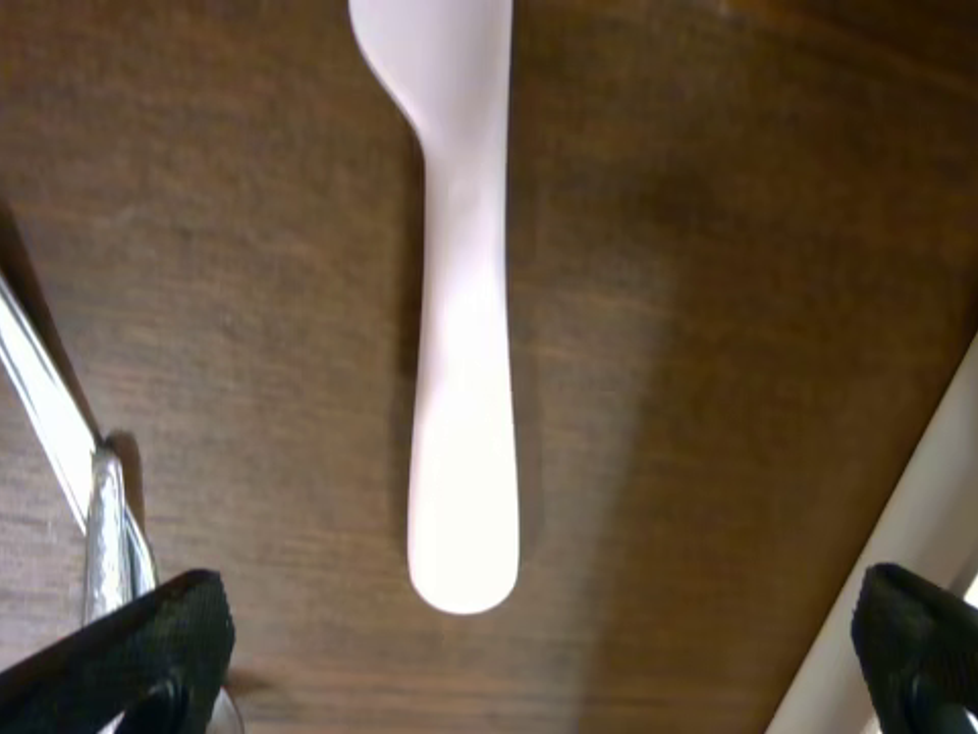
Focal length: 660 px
need to line up on the spoon at (435, 41), how much each way
Measure in cm.
Answer: 1.6 centimetres left; 7.3 centimetres up
Would a 2 centimetres advance of the TCP along its approach vector fall short of the spoon at (435, 41)? (Y/N)
Answer: Y
